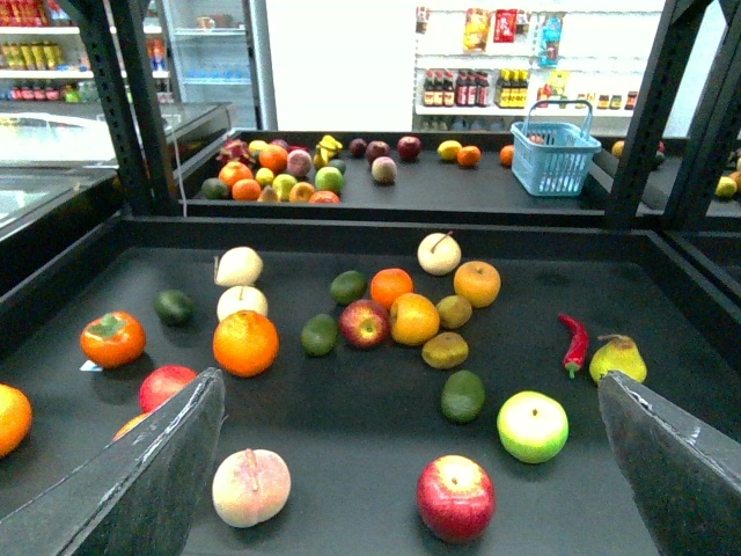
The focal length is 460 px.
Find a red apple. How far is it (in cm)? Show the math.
Location: (456, 497)
Edges: (417, 499), (494, 499)
Size in pixels = 494 - 417 = 77 px
True size ≈ 8.1 cm
Distance from the camera = focal length · true size / size in pixels = 460 · 8.1 / 77 = 48.4 cm
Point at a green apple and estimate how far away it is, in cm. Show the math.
Location: (532, 425)
Edges: (533, 390), (533, 463)
Size in pixels = 463 - 390 = 73 px
True size ≈ 8.9 cm
Distance from the camera = focal length · true size / size in pixels = 460 · 8.9 / 73 = 56.1 cm
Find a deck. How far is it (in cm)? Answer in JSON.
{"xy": [349, 428], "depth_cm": 62.4}
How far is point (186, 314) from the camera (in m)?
0.809
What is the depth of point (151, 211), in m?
1.079
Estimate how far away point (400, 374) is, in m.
0.711
